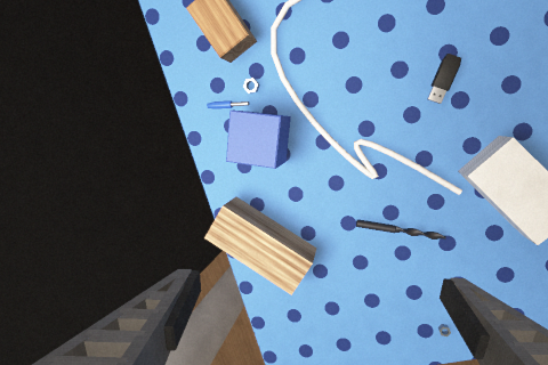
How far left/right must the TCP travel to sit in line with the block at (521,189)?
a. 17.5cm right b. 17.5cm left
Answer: a
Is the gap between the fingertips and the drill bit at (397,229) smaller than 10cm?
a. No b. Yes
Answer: a
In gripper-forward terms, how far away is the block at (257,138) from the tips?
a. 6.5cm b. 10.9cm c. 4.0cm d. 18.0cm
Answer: d
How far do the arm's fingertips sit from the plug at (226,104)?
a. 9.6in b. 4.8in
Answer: a
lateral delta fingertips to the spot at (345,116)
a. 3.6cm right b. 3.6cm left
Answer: a
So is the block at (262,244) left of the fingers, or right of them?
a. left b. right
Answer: a
